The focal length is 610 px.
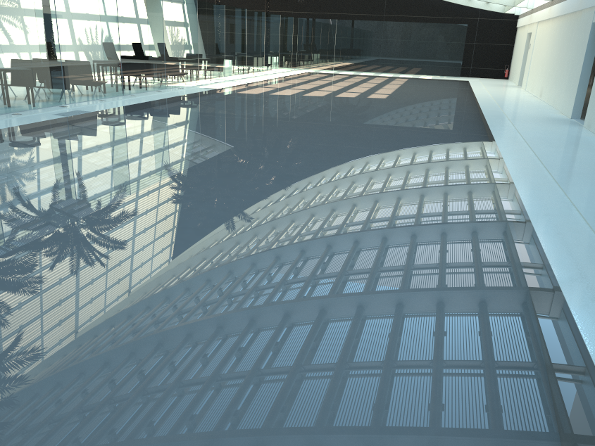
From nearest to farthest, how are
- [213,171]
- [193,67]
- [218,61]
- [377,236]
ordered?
[377,236] → [213,171] → [193,67] → [218,61]

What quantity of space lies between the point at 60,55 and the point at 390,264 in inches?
475

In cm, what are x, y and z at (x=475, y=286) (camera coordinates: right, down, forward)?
(136, 49, 470)

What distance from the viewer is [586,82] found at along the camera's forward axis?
1654 centimetres

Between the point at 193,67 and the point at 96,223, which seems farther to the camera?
the point at 193,67

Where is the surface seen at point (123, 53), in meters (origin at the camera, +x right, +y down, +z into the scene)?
(-4.69, -4.50, 17.52)

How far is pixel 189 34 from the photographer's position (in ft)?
71.5

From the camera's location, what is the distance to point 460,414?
2954 millimetres

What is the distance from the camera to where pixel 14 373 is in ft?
10.3

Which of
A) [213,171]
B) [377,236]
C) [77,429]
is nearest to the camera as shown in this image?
[77,429]

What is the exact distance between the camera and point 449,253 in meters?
5.47

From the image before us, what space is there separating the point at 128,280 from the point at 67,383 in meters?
1.49

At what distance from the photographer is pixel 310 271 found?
486 centimetres

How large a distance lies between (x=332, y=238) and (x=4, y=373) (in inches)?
129

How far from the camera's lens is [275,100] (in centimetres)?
1882

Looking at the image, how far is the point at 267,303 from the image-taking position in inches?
166

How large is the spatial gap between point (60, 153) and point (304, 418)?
24.7 ft

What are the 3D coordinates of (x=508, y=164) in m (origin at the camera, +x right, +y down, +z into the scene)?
(3.32, -0.90, 9.99)

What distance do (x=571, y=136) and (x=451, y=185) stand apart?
21.1ft

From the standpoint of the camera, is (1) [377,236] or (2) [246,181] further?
(2) [246,181]

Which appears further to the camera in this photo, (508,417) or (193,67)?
(193,67)

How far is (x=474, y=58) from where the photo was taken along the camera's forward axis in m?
36.5

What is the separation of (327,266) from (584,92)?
1408 cm
